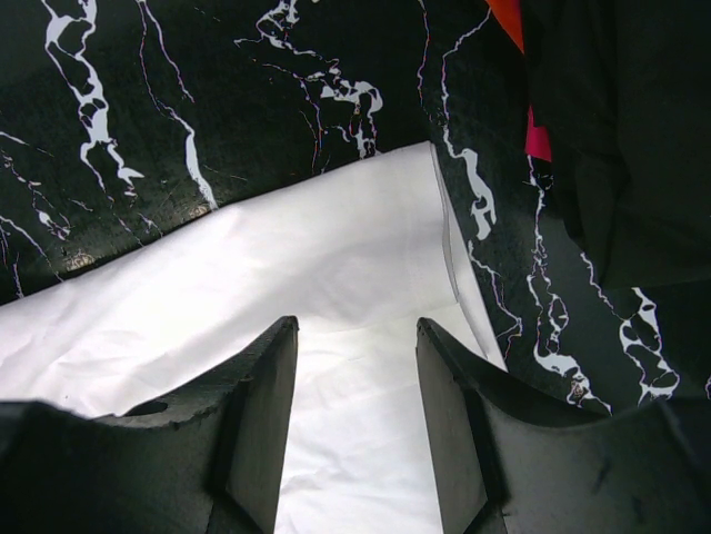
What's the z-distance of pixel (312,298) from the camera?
approximately 258 mm
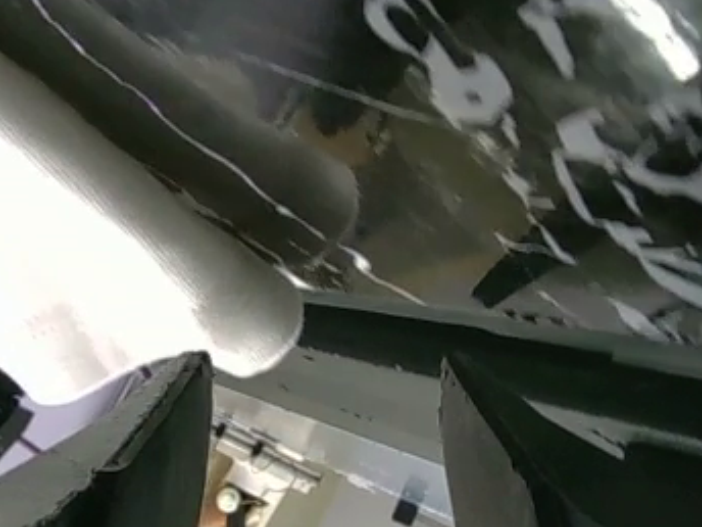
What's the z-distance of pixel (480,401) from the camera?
approximately 114 mm
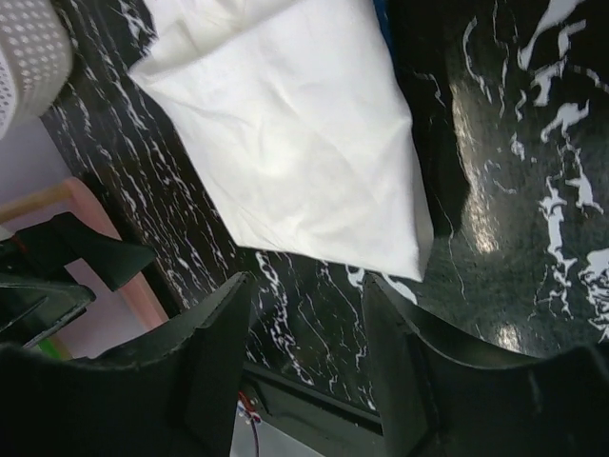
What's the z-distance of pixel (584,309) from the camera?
approximately 214 mm
